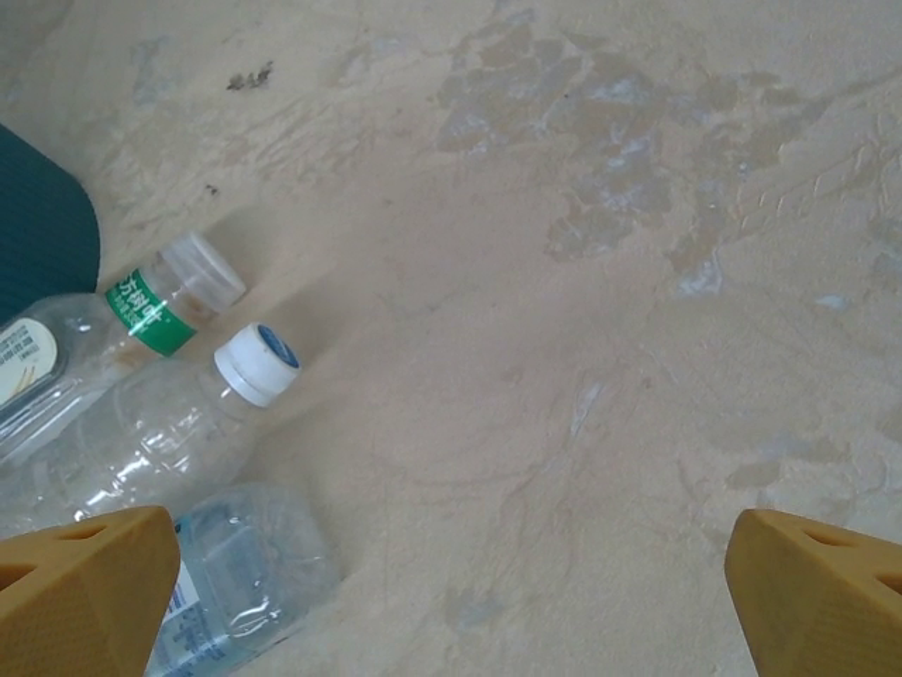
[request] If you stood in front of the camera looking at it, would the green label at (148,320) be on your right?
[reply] yes
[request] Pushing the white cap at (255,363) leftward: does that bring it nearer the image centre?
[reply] no
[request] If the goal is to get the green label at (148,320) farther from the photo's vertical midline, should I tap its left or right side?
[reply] right
